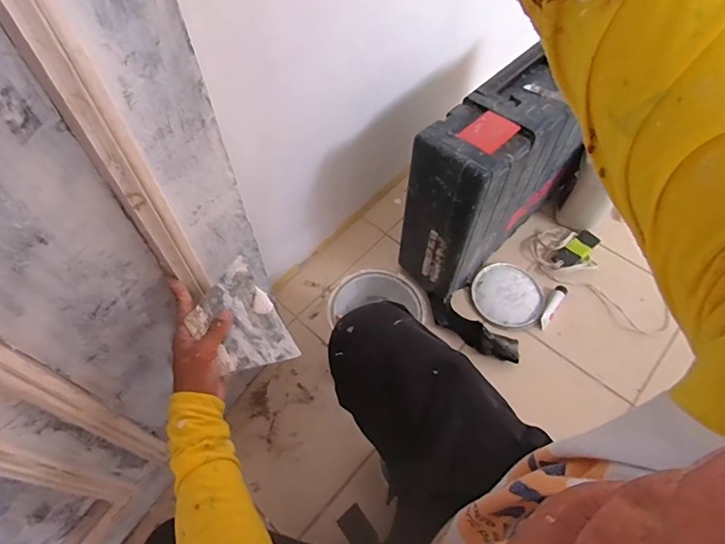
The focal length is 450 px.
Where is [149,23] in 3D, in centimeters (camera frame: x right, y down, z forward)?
(-17.6, -20.5, 36.2)

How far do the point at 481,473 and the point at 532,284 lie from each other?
0.634 meters

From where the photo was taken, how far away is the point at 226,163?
20.83 inches

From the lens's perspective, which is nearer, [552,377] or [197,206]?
[197,206]

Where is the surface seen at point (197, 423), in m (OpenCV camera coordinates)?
(-0.180, 0.164, 0.478)

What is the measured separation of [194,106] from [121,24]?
0.351 ft

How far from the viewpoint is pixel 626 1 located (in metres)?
0.209

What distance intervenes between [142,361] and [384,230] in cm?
70.3

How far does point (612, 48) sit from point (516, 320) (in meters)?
0.849

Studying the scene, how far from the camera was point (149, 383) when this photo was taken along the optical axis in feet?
2.094

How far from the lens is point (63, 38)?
299mm

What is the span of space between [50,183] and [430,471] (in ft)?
1.547

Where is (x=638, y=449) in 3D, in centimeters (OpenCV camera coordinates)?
(12.9, 8.4, 22.1)

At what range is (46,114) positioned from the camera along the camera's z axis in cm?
34.3

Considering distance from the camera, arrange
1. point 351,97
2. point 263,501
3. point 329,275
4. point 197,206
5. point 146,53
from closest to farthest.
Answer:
point 146,53, point 197,206, point 263,501, point 351,97, point 329,275

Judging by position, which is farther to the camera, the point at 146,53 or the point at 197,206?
the point at 197,206

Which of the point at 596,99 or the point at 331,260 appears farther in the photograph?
the point at 331,260

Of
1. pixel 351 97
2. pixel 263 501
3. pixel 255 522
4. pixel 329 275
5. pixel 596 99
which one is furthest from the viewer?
pixel 329 275

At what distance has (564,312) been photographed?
40.63 inches

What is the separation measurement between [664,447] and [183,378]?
1.468ft

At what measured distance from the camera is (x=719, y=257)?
201 millimetres

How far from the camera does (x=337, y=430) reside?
87.5 centimetres

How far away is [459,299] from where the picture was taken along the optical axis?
1.050 meters
